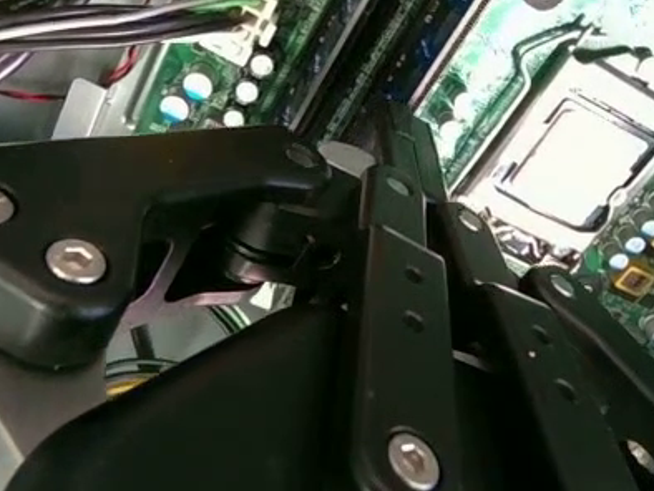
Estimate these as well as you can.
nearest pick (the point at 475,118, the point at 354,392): point at 354,392
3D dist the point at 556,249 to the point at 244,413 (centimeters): 16
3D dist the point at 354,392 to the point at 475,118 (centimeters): 13
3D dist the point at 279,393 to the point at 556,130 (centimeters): 14
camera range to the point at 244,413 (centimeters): 7
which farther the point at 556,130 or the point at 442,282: point at 556,130
